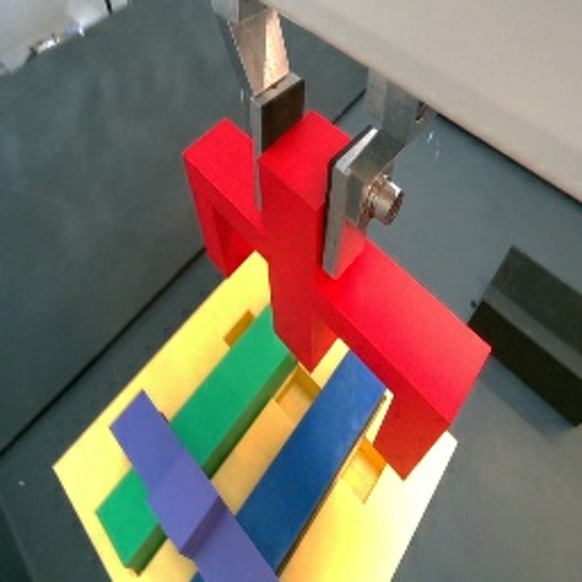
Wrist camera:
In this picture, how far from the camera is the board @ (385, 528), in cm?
25.9 centimeters
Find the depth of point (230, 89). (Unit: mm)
438 millimeters
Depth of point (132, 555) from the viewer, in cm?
23.1 centimeters
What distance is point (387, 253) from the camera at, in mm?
434 millimeters
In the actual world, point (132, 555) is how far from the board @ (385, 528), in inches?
6.9 inches
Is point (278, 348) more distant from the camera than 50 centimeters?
no
